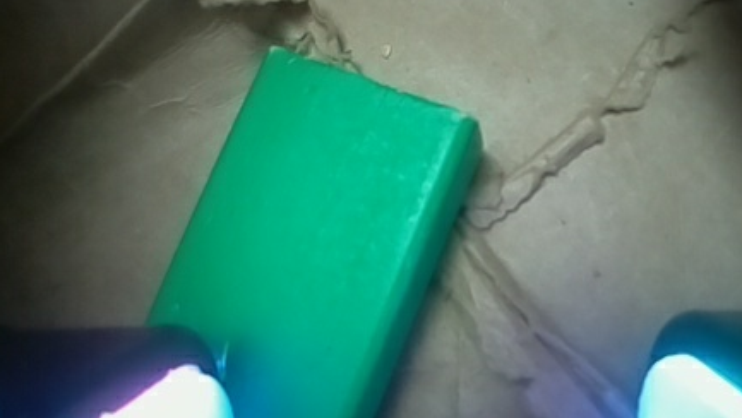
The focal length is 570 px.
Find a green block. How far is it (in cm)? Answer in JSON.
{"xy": [314, 244], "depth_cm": 6.5}
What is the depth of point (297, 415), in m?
0.062
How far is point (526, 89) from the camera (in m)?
0.079
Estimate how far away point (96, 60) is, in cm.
8.6
